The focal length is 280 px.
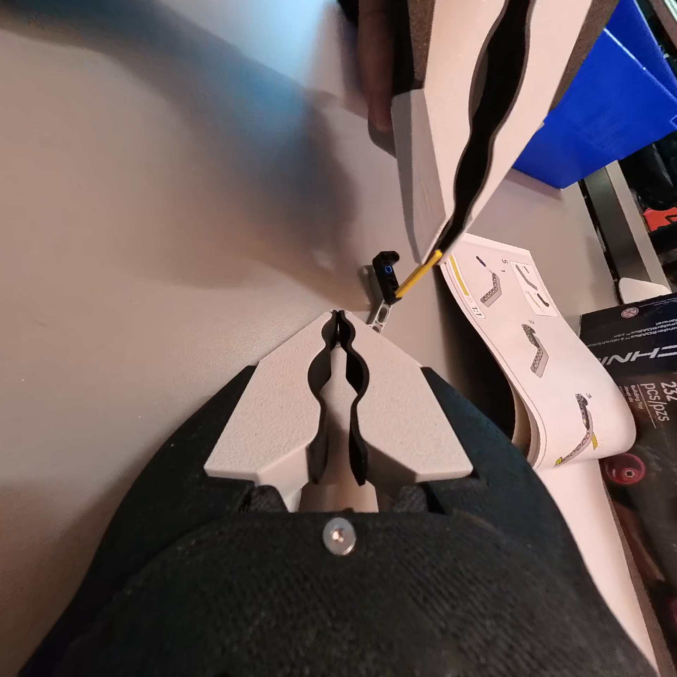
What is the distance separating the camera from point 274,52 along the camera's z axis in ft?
0.646

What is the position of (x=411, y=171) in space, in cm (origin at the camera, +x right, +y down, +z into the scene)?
(2.7, -6.2, 10.6)

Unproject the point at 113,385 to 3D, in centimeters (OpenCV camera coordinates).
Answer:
(-8.7, 1.8, 11.0)

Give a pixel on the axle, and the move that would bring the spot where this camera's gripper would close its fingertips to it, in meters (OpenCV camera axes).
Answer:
(417,274), offset (0.040, -0.018, -0.009)

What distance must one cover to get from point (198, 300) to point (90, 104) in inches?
4.21

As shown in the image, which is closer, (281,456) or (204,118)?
(281,456)

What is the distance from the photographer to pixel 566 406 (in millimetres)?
164

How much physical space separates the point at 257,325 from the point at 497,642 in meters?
0.128

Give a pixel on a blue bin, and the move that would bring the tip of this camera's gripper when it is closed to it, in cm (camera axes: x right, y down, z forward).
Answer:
(604, 110), offset (22.4, -17.8, 8.6)

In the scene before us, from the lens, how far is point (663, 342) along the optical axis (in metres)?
0.205

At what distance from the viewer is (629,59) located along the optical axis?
20.0 centimetres

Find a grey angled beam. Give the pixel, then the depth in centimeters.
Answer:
[381, 315], 17.3 centimeters

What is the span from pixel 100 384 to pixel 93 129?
0.119 m

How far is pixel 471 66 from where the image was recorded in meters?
0.089

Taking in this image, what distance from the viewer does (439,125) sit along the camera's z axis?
95 millimetres

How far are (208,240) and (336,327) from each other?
78 mm

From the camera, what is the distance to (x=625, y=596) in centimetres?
19.6

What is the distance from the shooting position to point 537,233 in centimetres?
28.8

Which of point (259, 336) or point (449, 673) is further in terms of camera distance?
point (259, 336)

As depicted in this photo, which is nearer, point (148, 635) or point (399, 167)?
point (148, 635)
